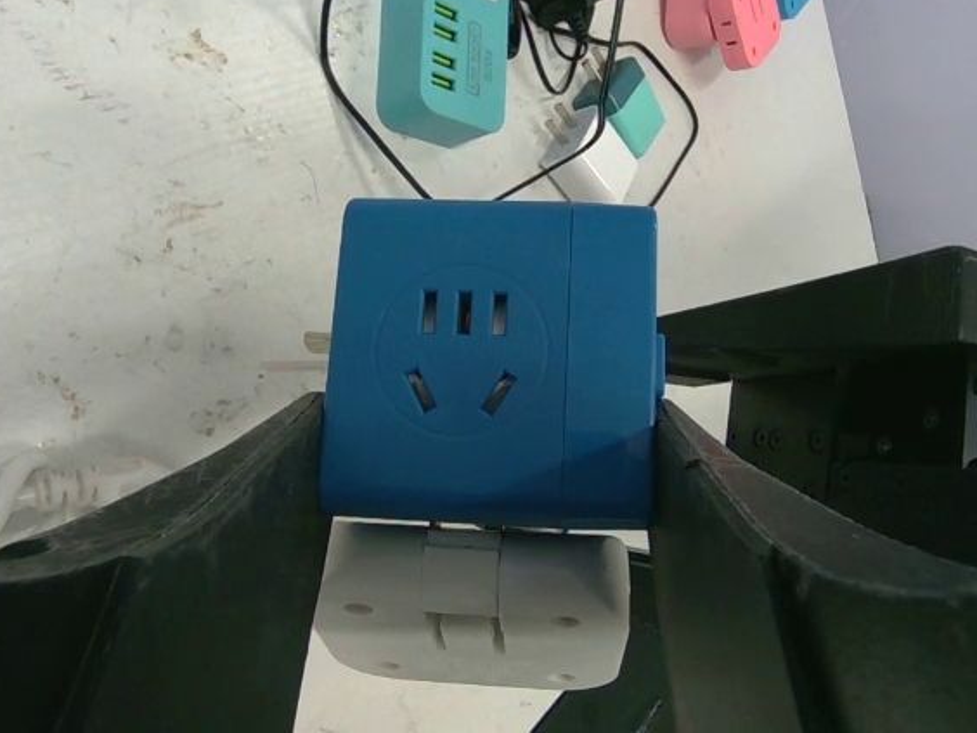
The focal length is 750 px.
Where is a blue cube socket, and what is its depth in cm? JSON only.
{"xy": [496, 343], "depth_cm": 13.4}
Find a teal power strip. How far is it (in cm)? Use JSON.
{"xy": [446, 0], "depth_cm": 31.9}
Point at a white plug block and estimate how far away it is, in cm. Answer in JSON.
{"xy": [461, 607], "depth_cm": 13.3}
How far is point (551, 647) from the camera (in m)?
0.137
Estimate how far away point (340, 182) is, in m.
0.316
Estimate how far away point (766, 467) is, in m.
0.220
